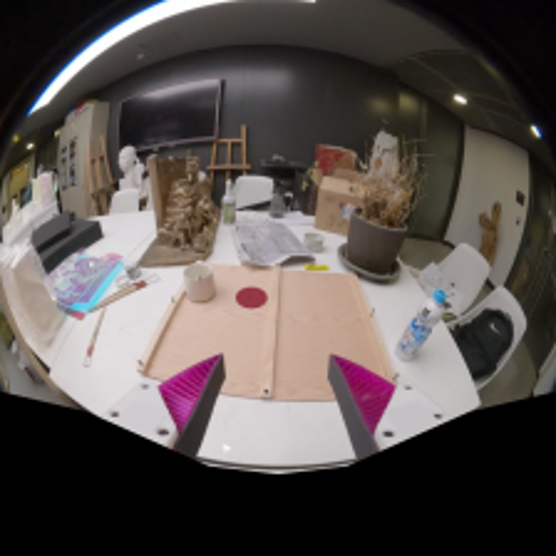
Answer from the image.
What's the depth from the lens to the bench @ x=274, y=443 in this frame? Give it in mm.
That's 296 mm.
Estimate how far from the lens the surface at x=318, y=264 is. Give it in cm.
79 cm from the camera.
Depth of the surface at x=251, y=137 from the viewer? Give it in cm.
Somewhere near 219 cm.
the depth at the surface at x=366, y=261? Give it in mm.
It's 731 mm away.
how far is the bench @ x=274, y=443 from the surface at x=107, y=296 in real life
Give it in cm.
Around 64 cm, point to point.
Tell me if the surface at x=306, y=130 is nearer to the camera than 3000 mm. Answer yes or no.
Yes
